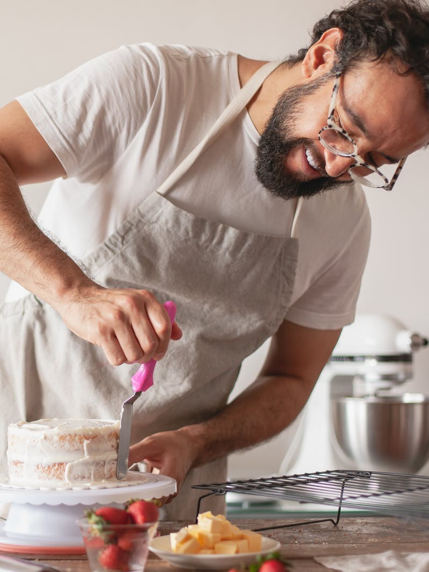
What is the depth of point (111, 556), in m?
0.83
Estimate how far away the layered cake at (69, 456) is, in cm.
106.3
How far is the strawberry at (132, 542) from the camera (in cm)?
82.3
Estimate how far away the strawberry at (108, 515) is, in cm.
84.6
